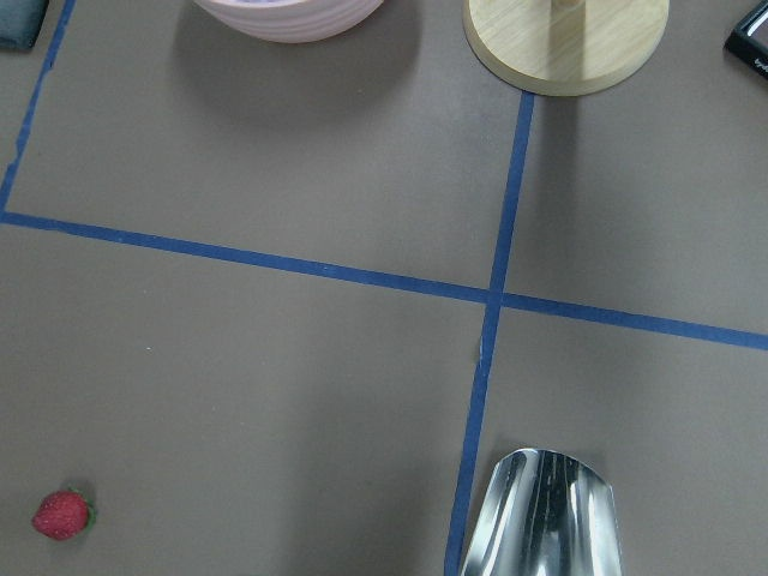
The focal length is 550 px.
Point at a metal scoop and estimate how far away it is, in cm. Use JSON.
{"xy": [547, 516], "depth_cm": 34.4}
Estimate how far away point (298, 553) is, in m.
0.369
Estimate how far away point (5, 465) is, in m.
0.405
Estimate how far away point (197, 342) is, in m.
0.407
